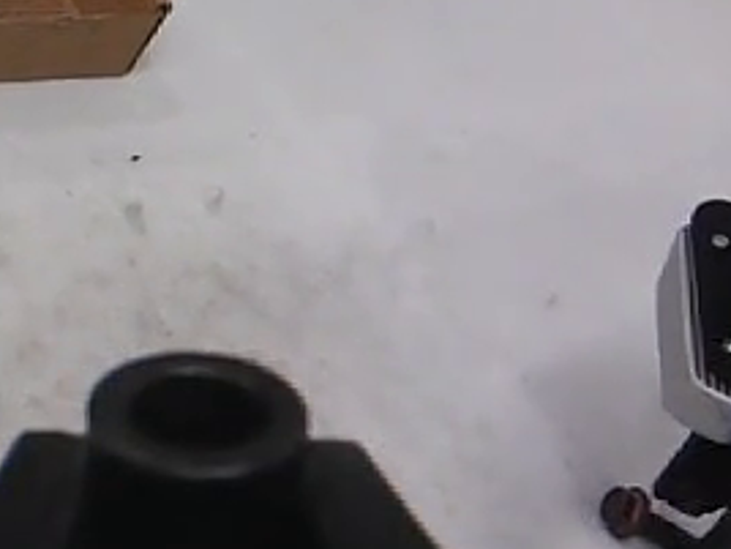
does the spot at (110, 307) sit closer to the lens than the spot at (405, 307) does
Reply YES or NO. -> YES
How much distance separates the camera from the spot at (184, 381)? -> approximately 11.3 cm
I'm trying to tell which is farther from the camera, the spot at (301, 99) or the spot at (465, 525). -> the spot at (301, 99)
